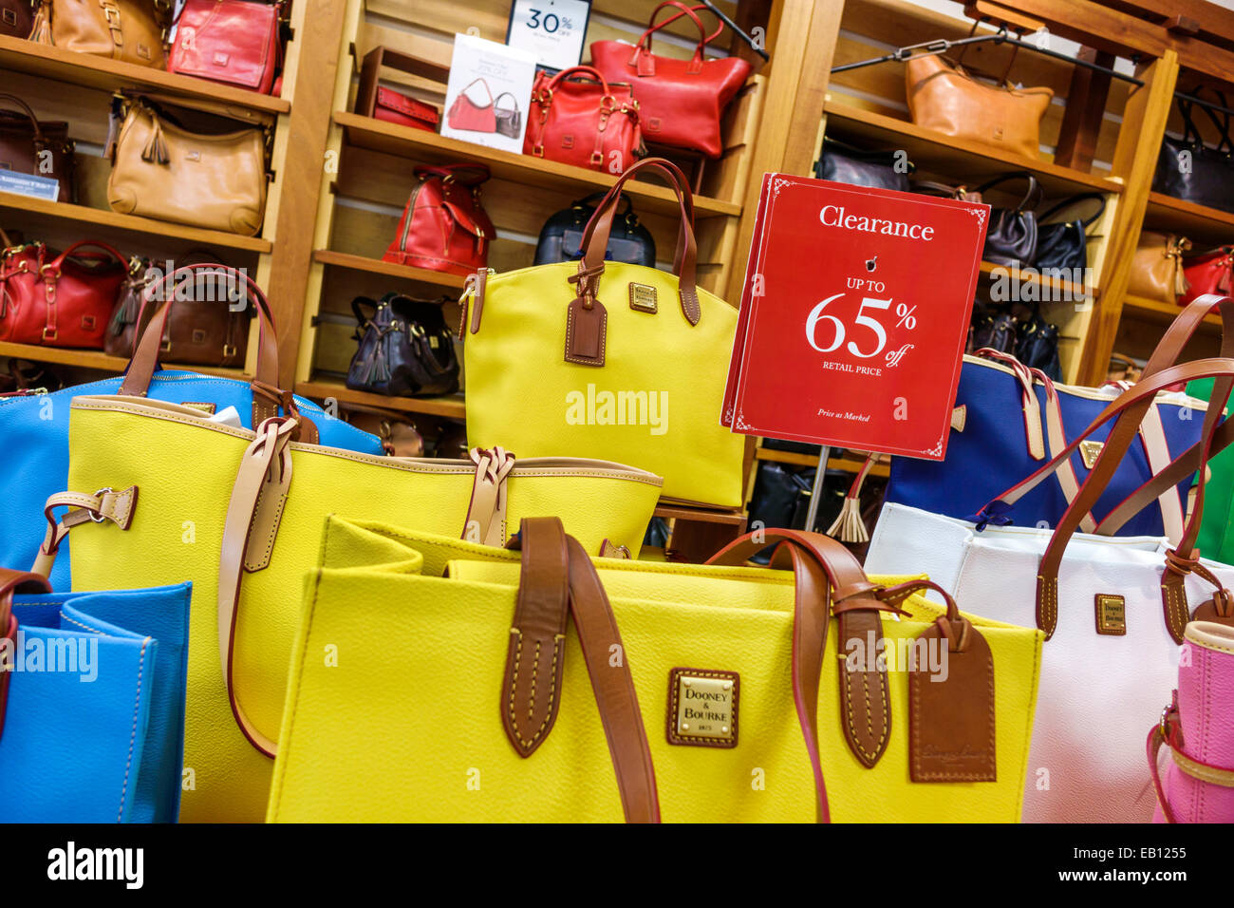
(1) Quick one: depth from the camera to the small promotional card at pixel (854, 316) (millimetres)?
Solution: Approx. 939 millimetres.
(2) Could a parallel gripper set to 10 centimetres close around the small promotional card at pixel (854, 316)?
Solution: No.
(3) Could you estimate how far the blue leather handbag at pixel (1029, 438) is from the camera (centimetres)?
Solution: Approx. 100.4 centimetres.
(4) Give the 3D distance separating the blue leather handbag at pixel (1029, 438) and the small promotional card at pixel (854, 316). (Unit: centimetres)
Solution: Approx. 24.2 centimetres.
